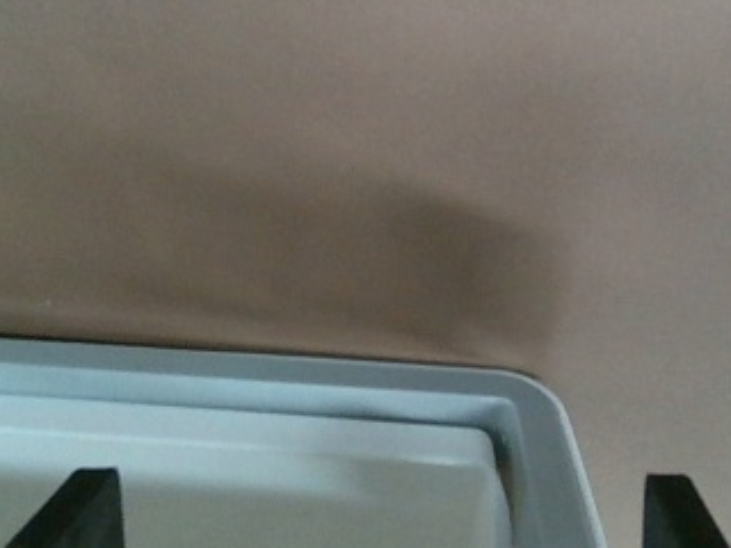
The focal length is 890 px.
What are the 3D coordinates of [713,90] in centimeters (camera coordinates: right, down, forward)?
(7.4, -3.9, 18.0)

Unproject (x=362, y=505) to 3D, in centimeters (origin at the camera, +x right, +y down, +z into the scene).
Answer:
(0.0, 4.9, 19.4)

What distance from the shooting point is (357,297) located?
0.693 feet

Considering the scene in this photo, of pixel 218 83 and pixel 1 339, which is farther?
pixel 1 339

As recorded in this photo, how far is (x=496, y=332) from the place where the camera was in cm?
21.4

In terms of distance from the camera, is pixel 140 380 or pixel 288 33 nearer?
pixel 288 33

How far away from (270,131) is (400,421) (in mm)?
73

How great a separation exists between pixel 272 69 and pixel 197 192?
0.112 feet

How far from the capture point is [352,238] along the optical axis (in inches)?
8.00

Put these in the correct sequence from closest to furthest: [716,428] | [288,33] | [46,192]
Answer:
[288,33], [46,192], [716,428]

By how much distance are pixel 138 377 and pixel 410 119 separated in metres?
0.08

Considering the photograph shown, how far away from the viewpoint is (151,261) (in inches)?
8.22

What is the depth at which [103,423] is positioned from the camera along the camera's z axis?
201 millimetres

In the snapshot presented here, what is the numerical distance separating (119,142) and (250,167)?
28 millimetres

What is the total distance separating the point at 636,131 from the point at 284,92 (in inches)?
2.98

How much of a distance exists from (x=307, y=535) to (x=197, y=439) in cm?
3.2

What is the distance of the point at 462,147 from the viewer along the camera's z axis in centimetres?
19.0

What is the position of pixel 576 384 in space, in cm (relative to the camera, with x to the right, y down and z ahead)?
(5.3, 2.7, 22.1)

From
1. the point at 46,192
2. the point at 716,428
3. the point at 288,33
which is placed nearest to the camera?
the point at 288,33

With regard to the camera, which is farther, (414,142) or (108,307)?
(108,307)

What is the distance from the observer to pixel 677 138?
18.6cm

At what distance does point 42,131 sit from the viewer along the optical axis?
0.635 ft

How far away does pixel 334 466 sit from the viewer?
19.8cm
